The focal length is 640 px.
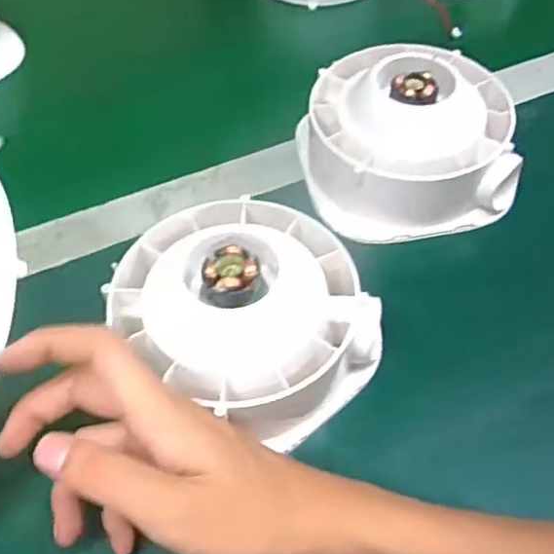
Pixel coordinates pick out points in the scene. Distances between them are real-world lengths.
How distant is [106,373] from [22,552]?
0.12 meters

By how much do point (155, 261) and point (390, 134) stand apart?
0.548ft

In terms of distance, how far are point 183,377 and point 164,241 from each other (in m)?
0.09

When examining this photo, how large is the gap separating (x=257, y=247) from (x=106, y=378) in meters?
0.10

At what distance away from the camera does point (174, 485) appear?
0.24m

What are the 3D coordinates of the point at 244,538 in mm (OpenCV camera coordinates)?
(-12, 101, 245)

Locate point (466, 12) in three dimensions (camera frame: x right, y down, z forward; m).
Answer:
(0.176, -0.244, 0.608)

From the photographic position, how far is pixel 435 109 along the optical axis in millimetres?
407

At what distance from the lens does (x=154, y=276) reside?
1.122 feet

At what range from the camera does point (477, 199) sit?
0.41 metres

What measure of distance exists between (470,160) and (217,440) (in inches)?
9.58

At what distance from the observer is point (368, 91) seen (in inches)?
16.06

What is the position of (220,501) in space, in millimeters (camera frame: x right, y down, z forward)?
(-22, 87, 246)

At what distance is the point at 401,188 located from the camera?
0.41 m

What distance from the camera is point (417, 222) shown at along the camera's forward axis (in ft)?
1.36

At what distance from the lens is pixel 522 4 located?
0.92 meters

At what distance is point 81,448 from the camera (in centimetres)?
24.6
